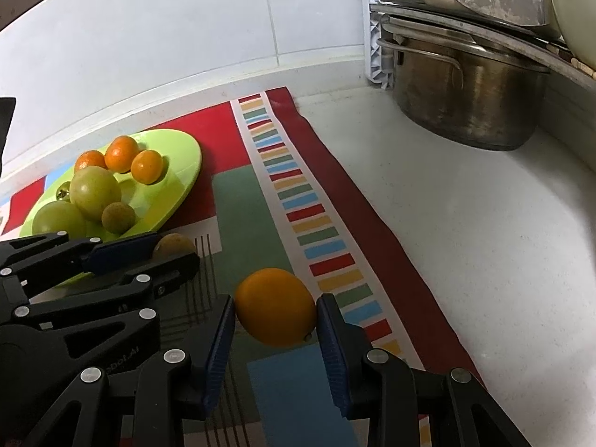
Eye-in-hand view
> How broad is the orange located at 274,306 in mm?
approximately 31 mm
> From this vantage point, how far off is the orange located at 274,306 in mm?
approximately 109 mm
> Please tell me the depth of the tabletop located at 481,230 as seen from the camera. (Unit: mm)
approximately 169 mm
